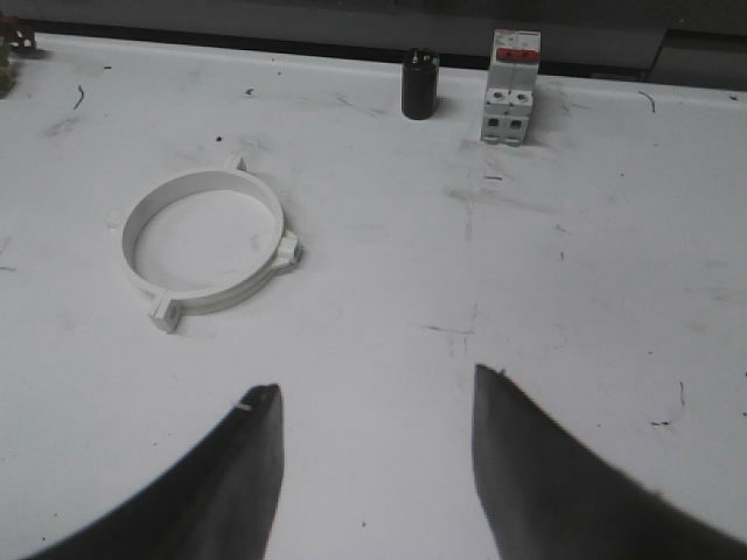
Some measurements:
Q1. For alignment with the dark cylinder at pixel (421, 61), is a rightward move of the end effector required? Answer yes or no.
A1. Yes

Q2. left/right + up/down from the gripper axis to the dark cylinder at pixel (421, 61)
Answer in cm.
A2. Right by 4 centimeters, then up by 6 centimeters

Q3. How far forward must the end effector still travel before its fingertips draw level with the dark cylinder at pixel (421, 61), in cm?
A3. 39 centimeters

